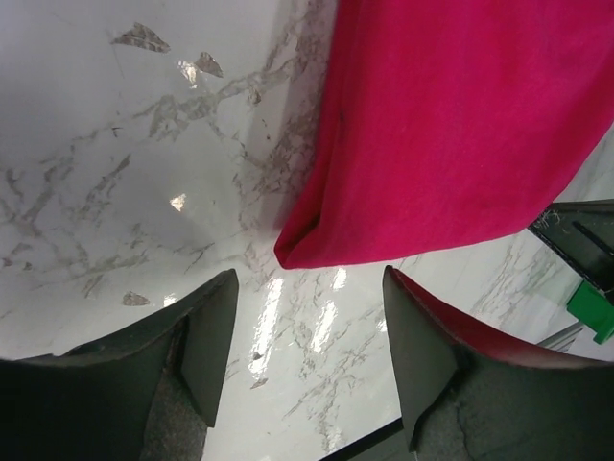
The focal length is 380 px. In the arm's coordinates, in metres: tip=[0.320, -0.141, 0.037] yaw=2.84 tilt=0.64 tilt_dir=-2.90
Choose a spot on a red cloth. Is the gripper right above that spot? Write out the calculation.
Red cloth: at (465, 109)
Spot straight below the gripper: (291, 261)
Gap right in the image ≈ 0.087 m
Gap up in the image ≈ 0.053 m
Image right, in the arm's axes = (cos(yaw), sin(yaw)) = (cos(2.84), sin(2.84)) = (-0.955, 0.297)
Image up, in the arm's axes = (-sin(yaw), cos(yaw)) = (-0.297, -0.955)
Move = gap right × image right + gap up × image up = 0.087 × (-0.955, 0.297) + 0.053 × (-0.297, -0.955) = (-0.099, -0.025) m
Goal = tip + move = (0.320, -0.141) + (-0.099, -0.025) = (0.221, -0.166) m
Length of the move = √((-0.099)² + (-0.025)²) = 0.102 m
Lined up (within 0.02 m)? 0.102 ≥ 0.02, so no
